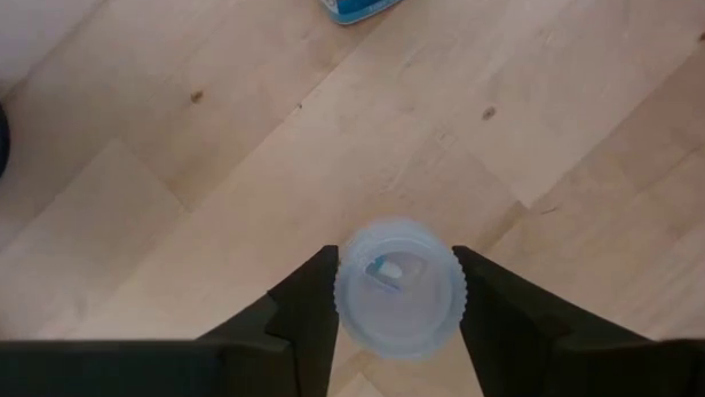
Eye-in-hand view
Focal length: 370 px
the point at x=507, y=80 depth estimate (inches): 6
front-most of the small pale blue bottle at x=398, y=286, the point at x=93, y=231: small pale blue bottle at x=398, y=286
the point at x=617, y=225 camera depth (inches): 6
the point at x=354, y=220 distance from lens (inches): 6
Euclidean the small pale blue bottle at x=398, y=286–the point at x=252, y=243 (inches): 3
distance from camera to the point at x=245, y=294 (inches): 6
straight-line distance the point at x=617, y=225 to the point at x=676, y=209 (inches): 1
